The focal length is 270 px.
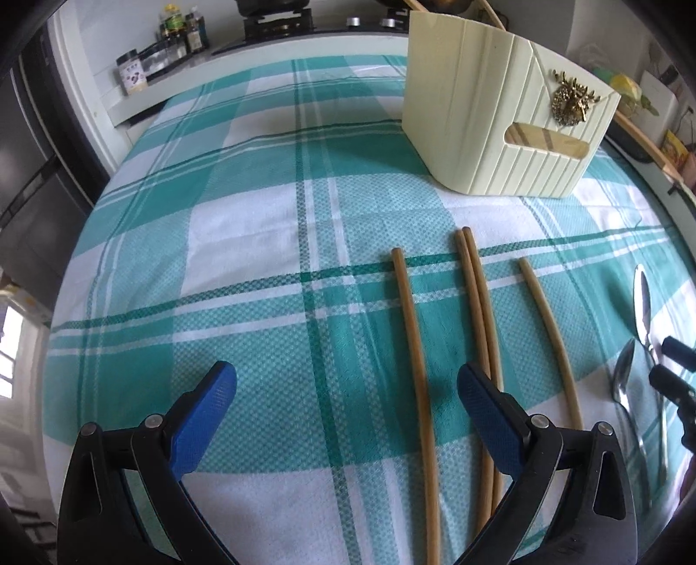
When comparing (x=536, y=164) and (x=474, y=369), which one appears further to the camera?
(x=536, y=164)

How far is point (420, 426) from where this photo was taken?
10.3 cm

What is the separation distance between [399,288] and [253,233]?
9.5 centimetres

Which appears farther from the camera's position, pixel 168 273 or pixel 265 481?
pixel 168 273

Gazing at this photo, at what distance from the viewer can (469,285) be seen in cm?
13.5

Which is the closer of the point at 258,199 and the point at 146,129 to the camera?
the point at 258,199

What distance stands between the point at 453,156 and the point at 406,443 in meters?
0.17

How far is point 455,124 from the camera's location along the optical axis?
0.14 m

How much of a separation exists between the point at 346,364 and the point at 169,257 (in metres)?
0.14

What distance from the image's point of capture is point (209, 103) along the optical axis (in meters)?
0.31

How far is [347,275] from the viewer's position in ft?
0.47

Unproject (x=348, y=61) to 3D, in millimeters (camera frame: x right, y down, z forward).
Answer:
(6, -414, 362)

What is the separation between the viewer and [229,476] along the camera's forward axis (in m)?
0.09

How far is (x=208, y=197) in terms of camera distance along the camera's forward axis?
0.594 feet

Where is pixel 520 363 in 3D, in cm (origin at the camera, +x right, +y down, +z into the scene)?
(9.1, 4.0, 11.4)

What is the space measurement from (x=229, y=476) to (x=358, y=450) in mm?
61

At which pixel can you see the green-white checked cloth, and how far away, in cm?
[261,243], 15.6 cm

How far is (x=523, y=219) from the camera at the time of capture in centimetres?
16.3
